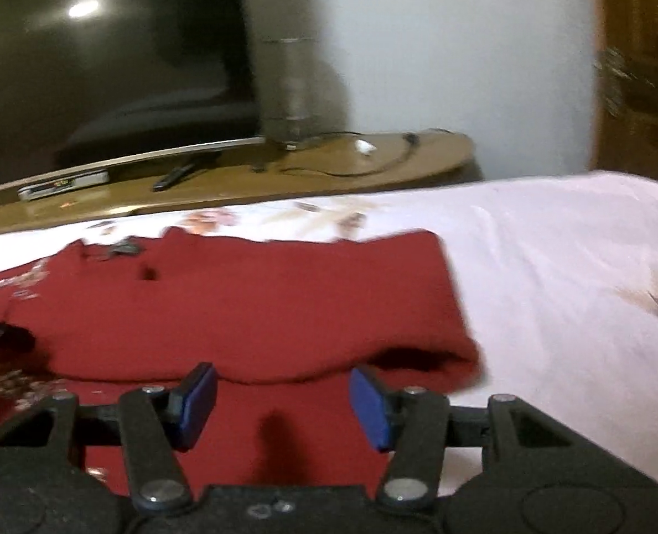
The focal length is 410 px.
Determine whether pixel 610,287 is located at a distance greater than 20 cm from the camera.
yes
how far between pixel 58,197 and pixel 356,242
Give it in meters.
They're about 0.891 m apart.
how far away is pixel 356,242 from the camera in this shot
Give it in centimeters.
Around 34.9 cm.
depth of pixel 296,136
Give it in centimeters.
The depth is 101.2 cm.
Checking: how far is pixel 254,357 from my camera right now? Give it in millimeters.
I'd estimate 232 mm.
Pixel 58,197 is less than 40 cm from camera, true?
no
